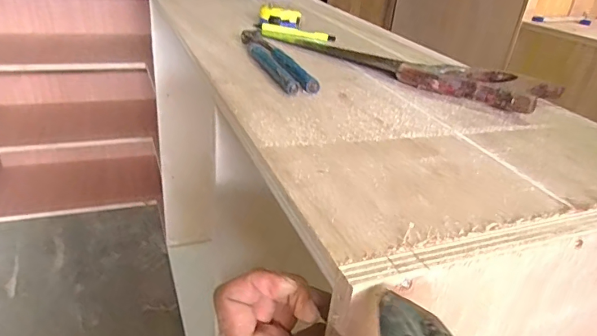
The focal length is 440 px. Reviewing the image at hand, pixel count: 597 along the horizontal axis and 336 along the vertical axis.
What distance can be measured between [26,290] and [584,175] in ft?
4.443

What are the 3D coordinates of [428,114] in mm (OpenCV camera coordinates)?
(135, -56, 457)

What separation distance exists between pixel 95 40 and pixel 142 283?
907mm

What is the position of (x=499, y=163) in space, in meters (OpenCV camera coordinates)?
(0.169, -0.004, 0.369)

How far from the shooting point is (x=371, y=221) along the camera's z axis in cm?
28.0

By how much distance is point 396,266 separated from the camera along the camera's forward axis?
9.56 inches

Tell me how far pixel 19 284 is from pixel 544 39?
164.0cm

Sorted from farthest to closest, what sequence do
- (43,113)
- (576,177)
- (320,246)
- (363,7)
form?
(363,7) > (43,113) > (576,177) > (320,246)

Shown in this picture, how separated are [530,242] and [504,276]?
0.088ft

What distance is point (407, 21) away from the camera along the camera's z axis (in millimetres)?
1811

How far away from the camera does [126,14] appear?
5.320 feet

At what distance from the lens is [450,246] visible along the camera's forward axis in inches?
10.37

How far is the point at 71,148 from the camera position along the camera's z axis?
5.427ft

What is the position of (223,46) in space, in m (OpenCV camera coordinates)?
(-0.103, -0.166, 0.598)

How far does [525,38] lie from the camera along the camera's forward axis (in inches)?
54.31

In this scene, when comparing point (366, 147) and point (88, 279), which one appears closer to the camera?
point (366, 147)

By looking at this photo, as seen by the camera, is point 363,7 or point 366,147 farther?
point 363,7

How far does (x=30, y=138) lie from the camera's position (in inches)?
61.69

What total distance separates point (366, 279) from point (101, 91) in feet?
5.296

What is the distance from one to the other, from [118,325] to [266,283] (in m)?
1.062

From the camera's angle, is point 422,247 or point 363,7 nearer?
point 422,247

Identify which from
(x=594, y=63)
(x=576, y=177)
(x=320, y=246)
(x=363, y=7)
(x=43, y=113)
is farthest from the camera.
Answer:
(x=363, y=7)

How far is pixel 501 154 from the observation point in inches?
15.20
